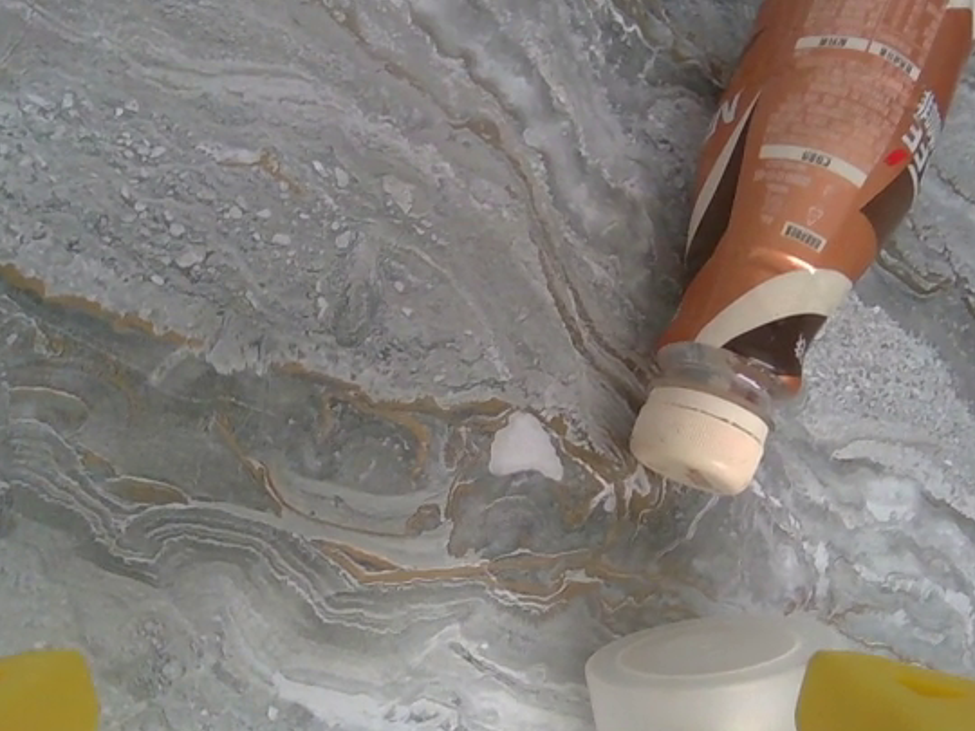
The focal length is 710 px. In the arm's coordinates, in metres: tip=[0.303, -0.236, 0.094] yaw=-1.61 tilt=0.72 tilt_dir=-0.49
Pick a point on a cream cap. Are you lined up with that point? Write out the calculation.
Cream cap: at (697, 437)
Going straight down, the gripper lands at: (326, 636)
Error right in the picture ≈ 0.085 m
Error up in the picture ≈ 0.046 m
Picture right, in the arm's axes = (cos(yaw), sin(yaw)) = (cos(-1.61), sin(-1.61)) = (-0.039, -0.999)
Picture up, in the arm's axes = (-sin(yaw), cos(yaw)) = (0.999, -0.039)
Move = error right × picture right + error up × picture up = 0.085 × (-0.039, -0.999) + 0.046 × (0.999, -0.039) = (0.043, -0.087) m
Goal = tip + move = (0.303, -0.236) + (0.043, -0.087) = (0.346, -0.323) m
Distance to move = √(0.043² + (-0.087)²) = 0.097 m
Lined up (within 0.02 m)? 0.097 ≥ 0.02, so no
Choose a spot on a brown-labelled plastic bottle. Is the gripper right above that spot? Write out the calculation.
Brown-labelled plastic bottle: at (836, 98)
Going straight down, the gripper lands at: (326, 636)
Error right in the picture ≈ 0.113 m
Error up in the picture ≈ 0.129 m
Picture right, in the arm's axes = (cos(yaw), sin(yaw)) = (cos(-1.61), sin(-1.61)) = (-0.039, -0.999)
Picture up, in the arm's axes = (-sin(yaw), cos(yaw)) = (0.999, -0.039)
Move = error right × picture right + error up × picture up = 0.113 × (-0.039, -0.999) + 0.129 × (0.999, -0.039) = (0.124, -0.118) m
Goal = tip + move = (0.303, -0.236) + (0.124, -0.118) = (0.427, -0.354) m
Distance to move = √(0.124² + (-0.118)²) = 0.171 m
Lined up (within 0.02 m)? 0.171 ≥ 0.02, so no
